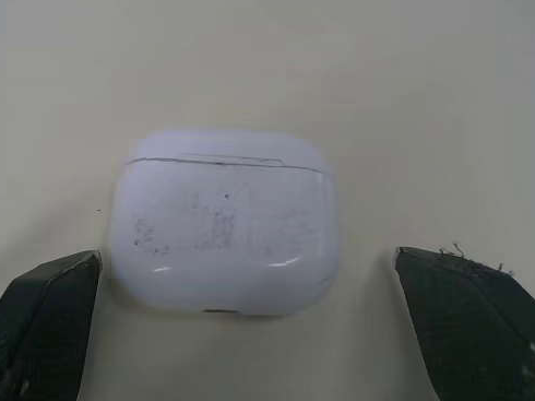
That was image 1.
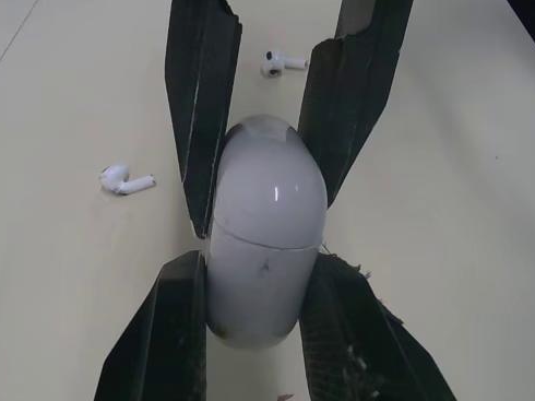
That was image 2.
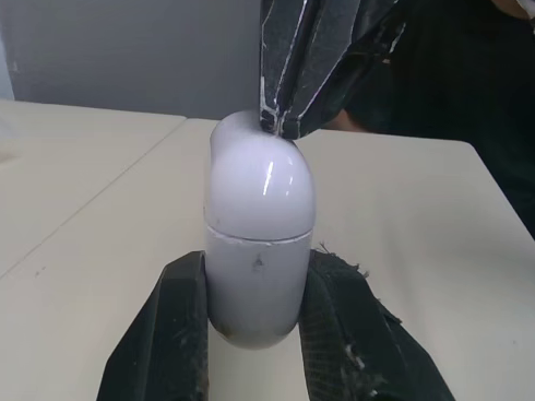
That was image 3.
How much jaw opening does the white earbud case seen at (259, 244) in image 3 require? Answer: ~19 mm
